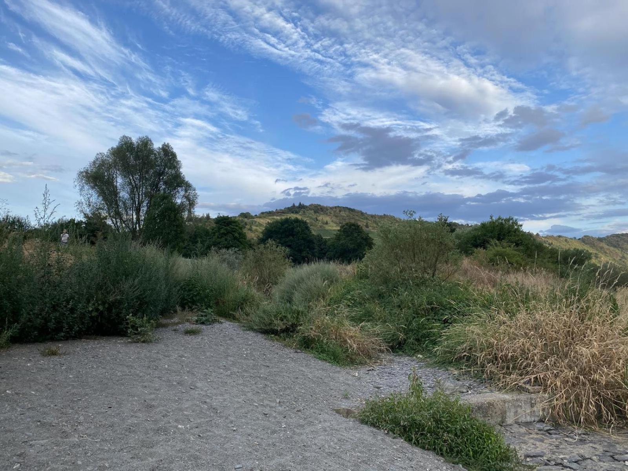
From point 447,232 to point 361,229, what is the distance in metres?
21.7

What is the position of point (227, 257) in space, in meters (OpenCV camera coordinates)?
(-2.98, 0.75, 16.67)

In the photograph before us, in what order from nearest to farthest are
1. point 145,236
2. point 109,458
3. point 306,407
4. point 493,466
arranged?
point 109,458
point 493,466
point 306,407
point 145,236

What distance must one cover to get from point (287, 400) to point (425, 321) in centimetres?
430

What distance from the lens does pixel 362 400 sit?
572cm

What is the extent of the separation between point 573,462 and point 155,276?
21.0ft

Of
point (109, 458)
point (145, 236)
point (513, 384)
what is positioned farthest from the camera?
point (145, 236)

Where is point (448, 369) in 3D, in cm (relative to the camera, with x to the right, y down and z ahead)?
(201, 201, 727)

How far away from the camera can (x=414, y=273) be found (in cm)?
1055

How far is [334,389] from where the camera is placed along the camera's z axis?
6.15 meters

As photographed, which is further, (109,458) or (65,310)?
(65,310)

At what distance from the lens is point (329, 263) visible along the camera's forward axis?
16.3 m

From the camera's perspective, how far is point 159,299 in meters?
8.11

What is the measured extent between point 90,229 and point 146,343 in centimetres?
833

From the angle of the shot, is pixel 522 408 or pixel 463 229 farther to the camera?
pixel 463 229

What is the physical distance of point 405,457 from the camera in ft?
13.3

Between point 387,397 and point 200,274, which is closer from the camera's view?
point 387,397

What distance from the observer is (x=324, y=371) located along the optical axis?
7008 millimetres

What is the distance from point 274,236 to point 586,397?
97.6 feet

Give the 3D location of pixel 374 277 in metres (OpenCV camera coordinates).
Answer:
(1.38, 0.96, 11.03)

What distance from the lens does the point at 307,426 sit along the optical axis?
447 cm

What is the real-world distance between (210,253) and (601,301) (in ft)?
35.6

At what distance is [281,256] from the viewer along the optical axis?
49.2 ft
